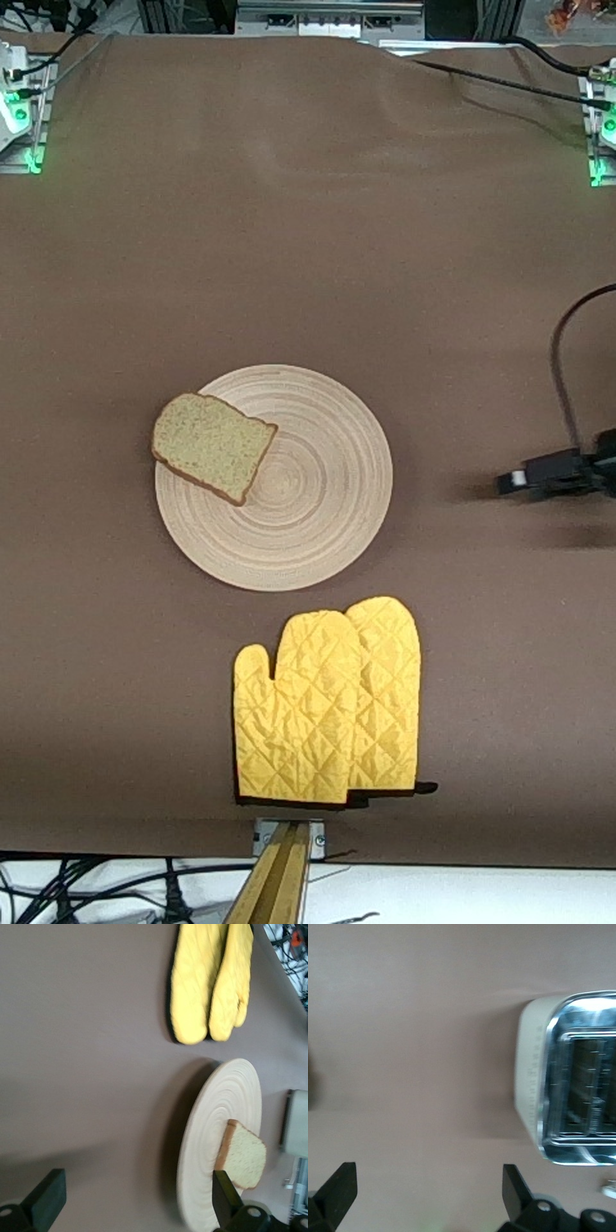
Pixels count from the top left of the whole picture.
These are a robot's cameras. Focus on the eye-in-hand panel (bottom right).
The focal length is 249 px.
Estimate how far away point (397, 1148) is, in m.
0.578
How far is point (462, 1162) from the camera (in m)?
0.581
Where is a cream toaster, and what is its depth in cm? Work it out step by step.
Pixel: (587, 1078)
Edges: (582, 992), (582, 1165)
Size in the image = 1165 - 992 = 173 px
Physical size ≈ 24.7 cm
Distance = focal length × physical size / size in the image = 249 × 24.7 / 173 = 35.6 cm
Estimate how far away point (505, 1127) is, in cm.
55.1
